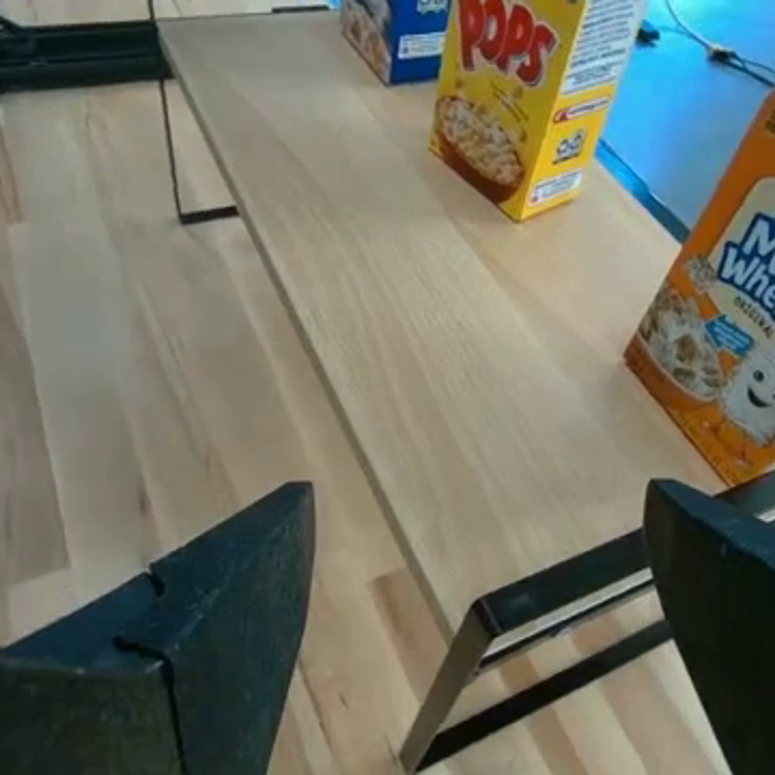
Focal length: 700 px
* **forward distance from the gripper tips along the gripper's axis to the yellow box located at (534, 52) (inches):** 9
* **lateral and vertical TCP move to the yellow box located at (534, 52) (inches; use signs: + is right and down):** (+1, -3)
